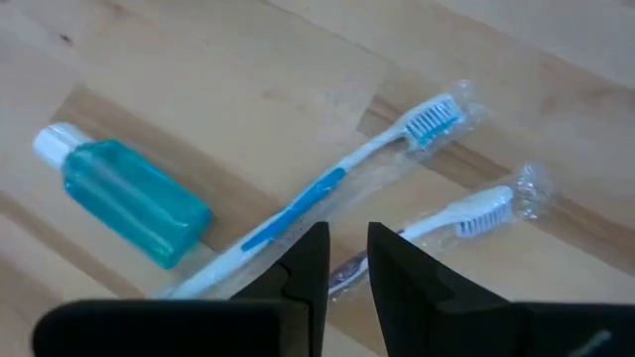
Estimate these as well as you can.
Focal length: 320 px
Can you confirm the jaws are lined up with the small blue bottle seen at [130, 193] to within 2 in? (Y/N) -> N
